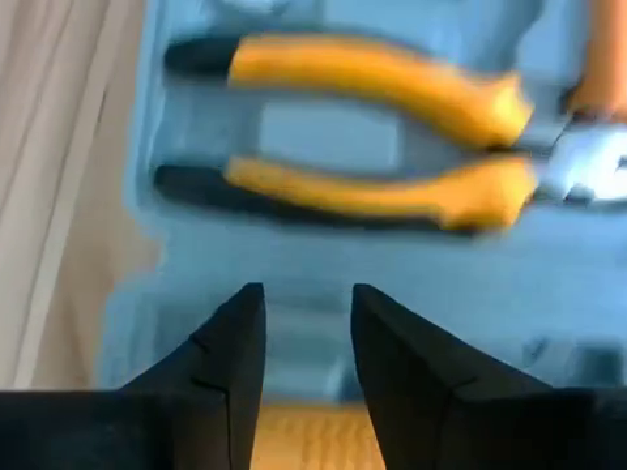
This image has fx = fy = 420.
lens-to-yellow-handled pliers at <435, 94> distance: 12.7 cm.
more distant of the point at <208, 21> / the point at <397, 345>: The point at <208, 21>.
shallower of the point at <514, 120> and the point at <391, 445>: The point at <391, 445>.
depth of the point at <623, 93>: 13.3 cm.
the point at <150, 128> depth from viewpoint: 12.8 cm.
